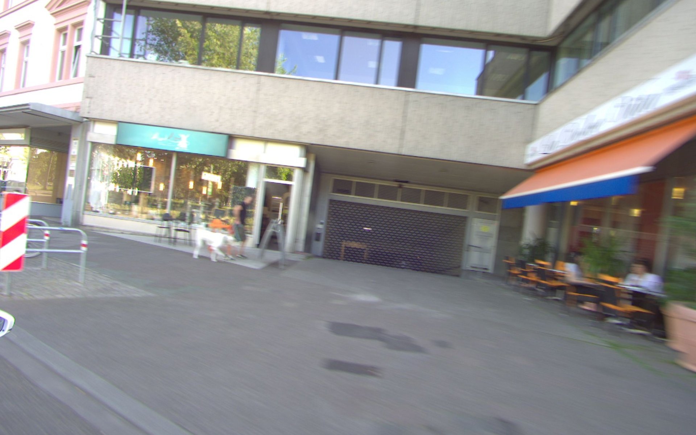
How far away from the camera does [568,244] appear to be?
11.3 meters

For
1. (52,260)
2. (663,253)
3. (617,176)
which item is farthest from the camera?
(52,260)

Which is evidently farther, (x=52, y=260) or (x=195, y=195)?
(x=195, y=195)

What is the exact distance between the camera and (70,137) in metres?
15.5

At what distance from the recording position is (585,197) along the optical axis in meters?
6.51

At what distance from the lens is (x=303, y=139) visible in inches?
448

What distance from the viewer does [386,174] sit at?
13.6m

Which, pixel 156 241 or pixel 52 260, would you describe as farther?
pixel 156 241

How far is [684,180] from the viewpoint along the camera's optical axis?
7707 millimetres

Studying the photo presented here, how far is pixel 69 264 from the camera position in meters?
7.18

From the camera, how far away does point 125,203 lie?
39.7 feet

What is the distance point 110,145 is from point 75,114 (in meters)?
2.47

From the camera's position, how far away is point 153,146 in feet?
38.3

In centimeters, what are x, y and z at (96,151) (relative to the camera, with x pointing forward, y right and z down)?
(1249, -884, -254)

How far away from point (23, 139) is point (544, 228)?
19916mm

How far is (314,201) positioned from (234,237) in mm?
5147

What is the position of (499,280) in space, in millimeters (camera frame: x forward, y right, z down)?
(11984, 5030, 1698)

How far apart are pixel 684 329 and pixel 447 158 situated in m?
7.36

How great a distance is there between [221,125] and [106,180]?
4959 millimetres

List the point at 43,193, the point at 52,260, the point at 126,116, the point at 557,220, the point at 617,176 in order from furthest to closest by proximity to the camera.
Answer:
the point at 43,193
the point at 557,220
the point at 126,116
the point at 52,260
the point at 617,176

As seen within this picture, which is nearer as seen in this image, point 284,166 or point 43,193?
point 284,166

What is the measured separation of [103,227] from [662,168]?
15.6 meters

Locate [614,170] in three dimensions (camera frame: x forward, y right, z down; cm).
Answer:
(607, 450, -93)
